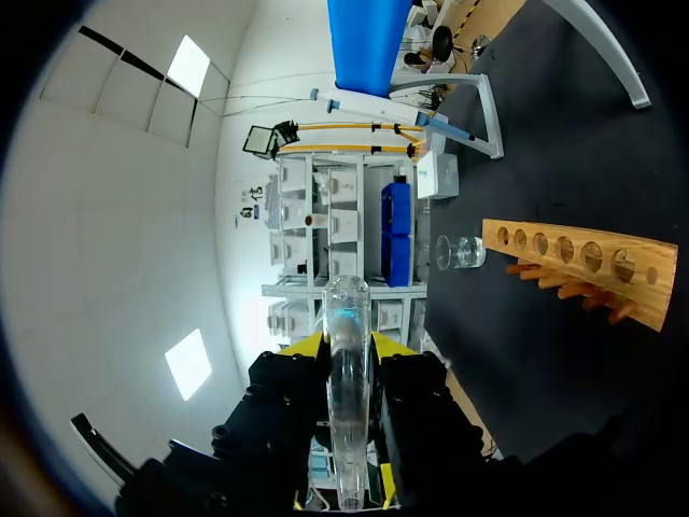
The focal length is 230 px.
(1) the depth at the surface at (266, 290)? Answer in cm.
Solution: It's 190.2 centimeters away.
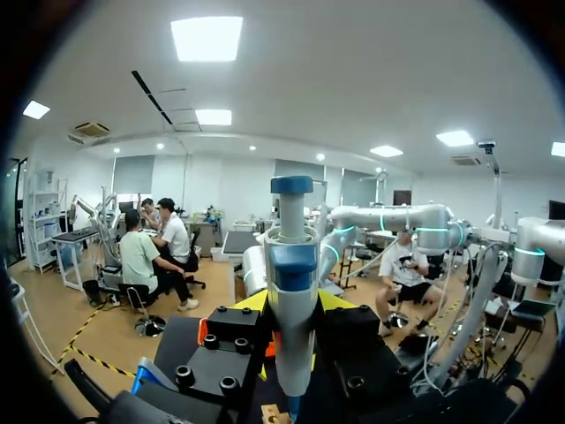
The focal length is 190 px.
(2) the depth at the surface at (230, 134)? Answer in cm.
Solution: It's 335.2 centimeters away.
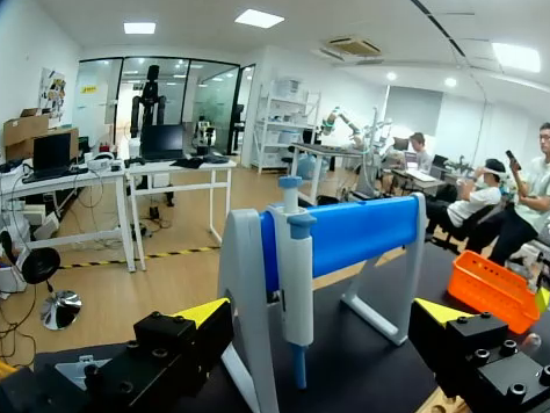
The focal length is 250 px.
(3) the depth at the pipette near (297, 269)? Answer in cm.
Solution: It's 18.4 centimeters away.
